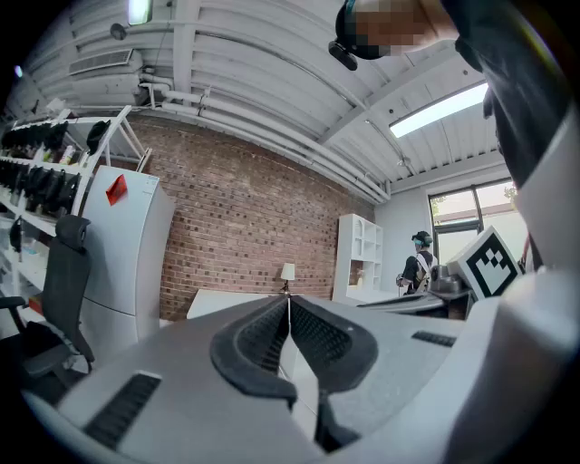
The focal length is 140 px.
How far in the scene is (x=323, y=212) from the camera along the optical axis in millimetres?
2088

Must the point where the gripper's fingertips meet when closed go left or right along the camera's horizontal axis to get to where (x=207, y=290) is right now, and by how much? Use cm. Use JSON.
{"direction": "left", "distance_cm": 83.9}

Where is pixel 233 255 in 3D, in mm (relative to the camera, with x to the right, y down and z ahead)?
(-606, 264, 1379)

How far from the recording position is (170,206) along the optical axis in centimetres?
95.8

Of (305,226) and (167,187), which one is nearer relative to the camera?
(167,187)

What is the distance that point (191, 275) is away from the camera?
1.14 m

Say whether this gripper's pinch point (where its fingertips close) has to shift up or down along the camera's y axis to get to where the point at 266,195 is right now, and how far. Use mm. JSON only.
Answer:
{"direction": "up", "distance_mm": 492}

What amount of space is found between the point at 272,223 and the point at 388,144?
222.5 cm

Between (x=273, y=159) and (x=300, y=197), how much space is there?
0.65 metres

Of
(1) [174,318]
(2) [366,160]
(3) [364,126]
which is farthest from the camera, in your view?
(2) [366,160]

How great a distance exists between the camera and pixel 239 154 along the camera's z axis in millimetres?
1540

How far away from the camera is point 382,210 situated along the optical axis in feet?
9.16

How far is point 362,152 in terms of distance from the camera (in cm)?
201.2

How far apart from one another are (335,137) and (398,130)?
32.55 inches

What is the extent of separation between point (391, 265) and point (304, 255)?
1.98 m

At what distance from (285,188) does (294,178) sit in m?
0.24

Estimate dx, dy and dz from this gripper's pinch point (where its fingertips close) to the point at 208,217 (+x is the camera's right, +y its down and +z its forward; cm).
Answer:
(-85.6, -18.3, 118.8)

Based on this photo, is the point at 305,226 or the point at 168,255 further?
the point at 305,226

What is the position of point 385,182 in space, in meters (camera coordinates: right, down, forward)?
(2.153, -1.083, 2.630)

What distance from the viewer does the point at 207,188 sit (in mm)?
1312

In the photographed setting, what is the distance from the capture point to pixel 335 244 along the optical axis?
7.020 ft

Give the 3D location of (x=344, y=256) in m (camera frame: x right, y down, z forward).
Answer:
(0.797, 0.376, 1.901)

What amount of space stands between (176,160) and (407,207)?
3.93m

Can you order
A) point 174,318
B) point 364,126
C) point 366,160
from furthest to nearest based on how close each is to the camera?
point 366,160 > point 364,126 > point 174,318

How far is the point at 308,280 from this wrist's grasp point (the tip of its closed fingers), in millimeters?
1825

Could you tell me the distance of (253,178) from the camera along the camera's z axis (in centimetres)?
159.2

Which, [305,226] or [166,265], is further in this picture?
[305,226]
